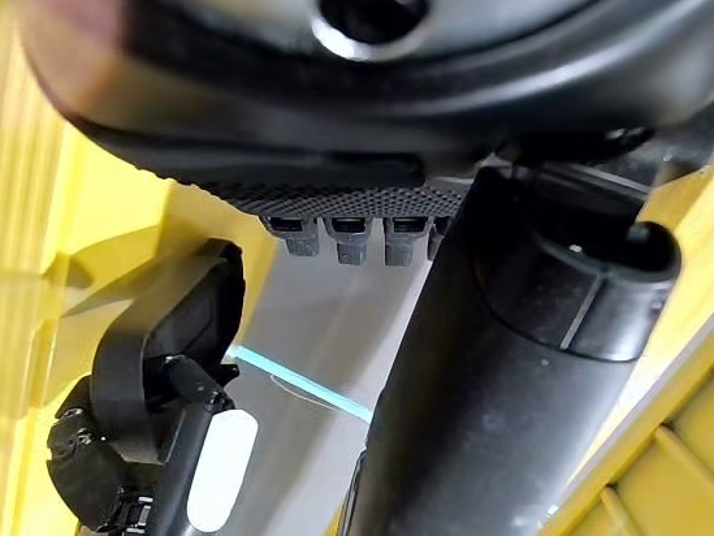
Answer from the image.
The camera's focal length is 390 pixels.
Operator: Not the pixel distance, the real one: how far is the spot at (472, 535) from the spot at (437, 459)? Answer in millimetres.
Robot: 19 millimetres
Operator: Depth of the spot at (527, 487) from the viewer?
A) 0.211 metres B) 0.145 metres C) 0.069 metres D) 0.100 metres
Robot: C
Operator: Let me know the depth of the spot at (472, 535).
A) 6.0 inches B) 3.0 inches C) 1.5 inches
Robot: B
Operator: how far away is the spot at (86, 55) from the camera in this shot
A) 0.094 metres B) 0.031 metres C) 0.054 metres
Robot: C
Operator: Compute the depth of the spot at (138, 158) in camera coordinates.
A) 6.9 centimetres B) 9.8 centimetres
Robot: A
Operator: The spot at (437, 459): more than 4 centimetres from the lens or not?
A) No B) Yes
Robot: B
